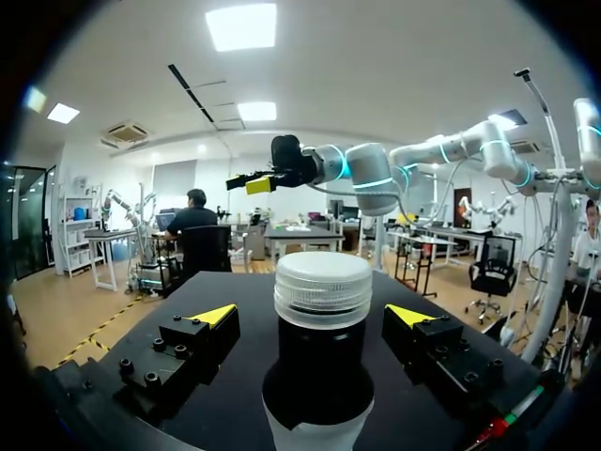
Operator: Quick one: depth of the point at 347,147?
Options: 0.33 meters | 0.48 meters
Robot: 0.48 meters
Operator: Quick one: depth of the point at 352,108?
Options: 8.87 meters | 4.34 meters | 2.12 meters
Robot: 2.12 meters
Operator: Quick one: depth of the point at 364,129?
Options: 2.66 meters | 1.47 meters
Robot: 2.66 meters
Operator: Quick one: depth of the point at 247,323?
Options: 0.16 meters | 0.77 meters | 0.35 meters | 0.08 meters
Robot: 0.35 meters
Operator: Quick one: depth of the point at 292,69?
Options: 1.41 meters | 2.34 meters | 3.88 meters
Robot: 1.41 meters
